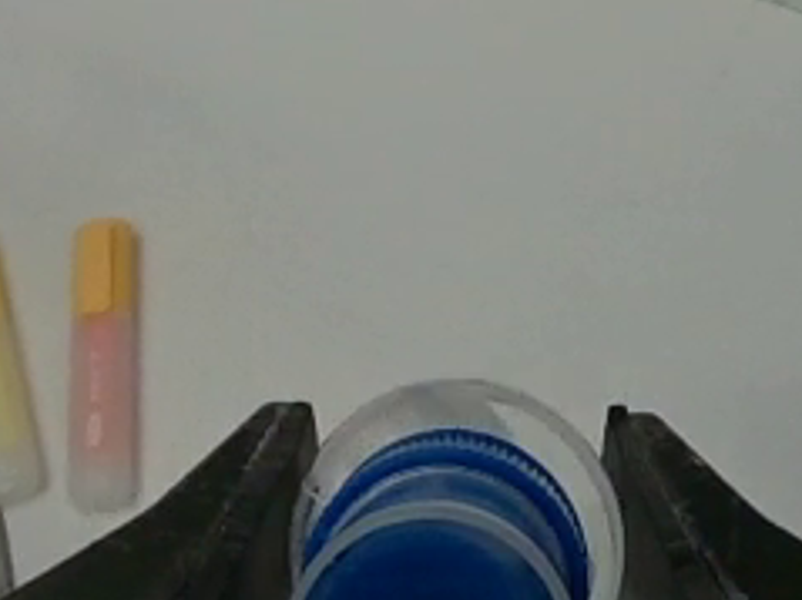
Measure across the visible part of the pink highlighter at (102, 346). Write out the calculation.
True size ≈ 11.7 cm
Edge pixels: (102, 219), (102, 511)
Size in pixels = 511 - 219 = 292 px
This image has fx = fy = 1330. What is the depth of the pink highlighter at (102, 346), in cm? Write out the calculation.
Distance from the camera = focal length × true size / size in pixels = 1330 × 11.7 / 292 = 53.3 cm
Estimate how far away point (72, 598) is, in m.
0.089
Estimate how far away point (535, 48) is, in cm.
55.9
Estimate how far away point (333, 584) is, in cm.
10.6
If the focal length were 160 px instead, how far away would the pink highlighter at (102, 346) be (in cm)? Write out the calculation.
Distance from the camera = focal length × true size / size in pixels = 160 × 11.7 / 292 = 6.4 cm
